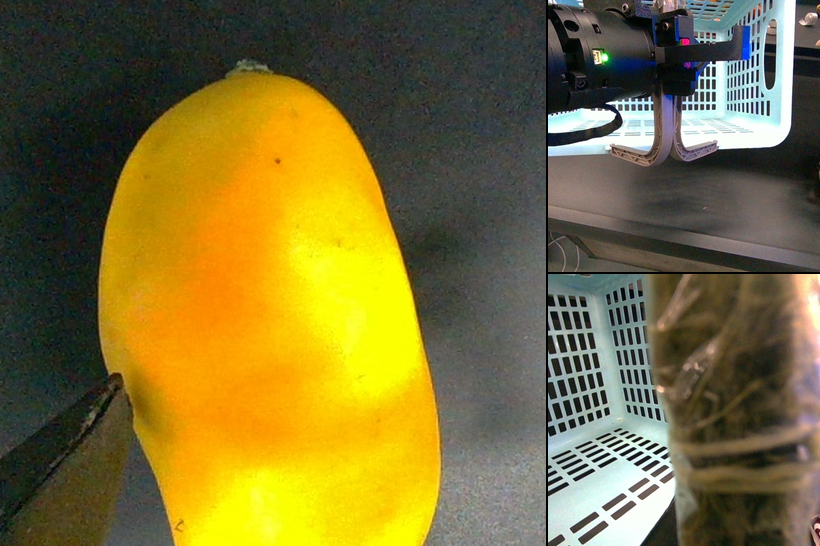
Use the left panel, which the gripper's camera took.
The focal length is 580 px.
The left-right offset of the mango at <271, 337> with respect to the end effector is 1.4 centimeters to the left.
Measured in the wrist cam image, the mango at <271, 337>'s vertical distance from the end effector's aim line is 1.3 centimeters up.
